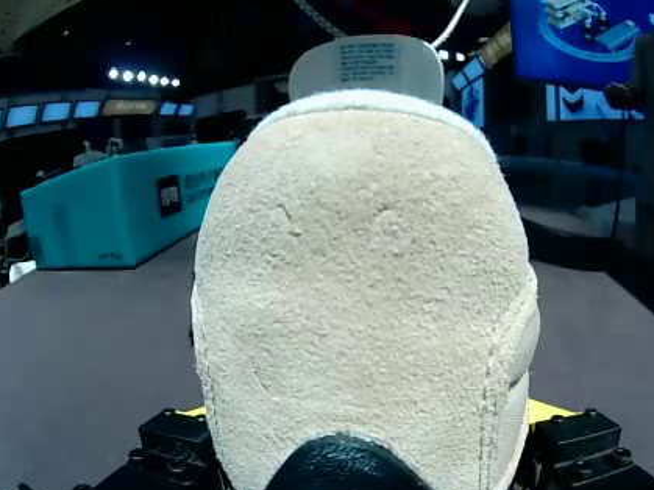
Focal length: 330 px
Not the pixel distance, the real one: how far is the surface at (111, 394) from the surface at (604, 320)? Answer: 33.6 centimeters
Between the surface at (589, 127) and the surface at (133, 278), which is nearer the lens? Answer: the surface at (133, 278)
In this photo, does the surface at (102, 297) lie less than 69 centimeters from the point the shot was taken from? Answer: yes
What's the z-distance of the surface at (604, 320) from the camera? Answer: 17.1 centimeters
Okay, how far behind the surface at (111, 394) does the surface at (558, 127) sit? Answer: 295.4 centimeters
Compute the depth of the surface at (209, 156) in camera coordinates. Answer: 55.4 centimeters
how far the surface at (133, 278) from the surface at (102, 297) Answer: 5.0 centimeters
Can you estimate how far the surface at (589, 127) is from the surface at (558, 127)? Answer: 48.6 centimeters
